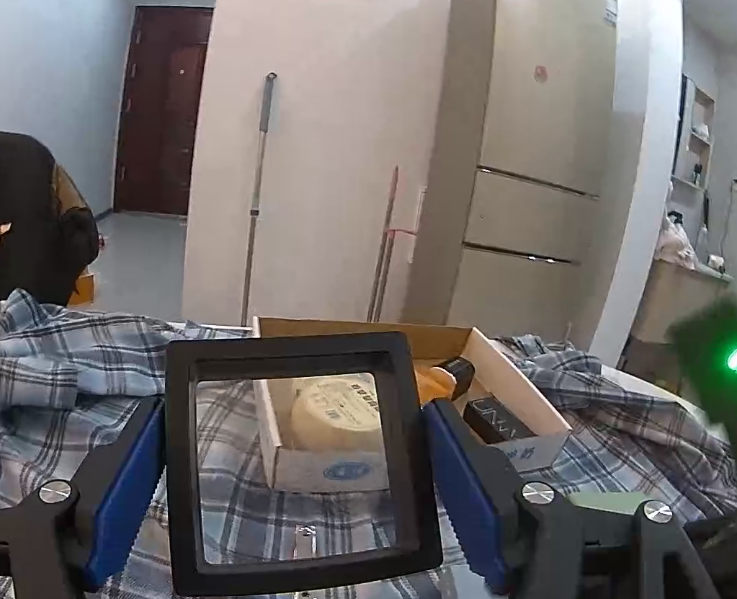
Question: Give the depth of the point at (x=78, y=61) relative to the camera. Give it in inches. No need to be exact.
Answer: approximately 96 in

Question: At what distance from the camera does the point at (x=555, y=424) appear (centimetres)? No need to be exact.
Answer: approximately 34 cm

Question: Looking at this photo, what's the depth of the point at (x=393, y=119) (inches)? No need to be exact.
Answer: approximately 66 in

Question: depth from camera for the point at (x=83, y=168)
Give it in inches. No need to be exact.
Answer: approximately 117 in

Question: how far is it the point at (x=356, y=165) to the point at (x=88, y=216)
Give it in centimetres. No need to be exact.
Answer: approximately 103 cm

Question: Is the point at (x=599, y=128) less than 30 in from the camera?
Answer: nope

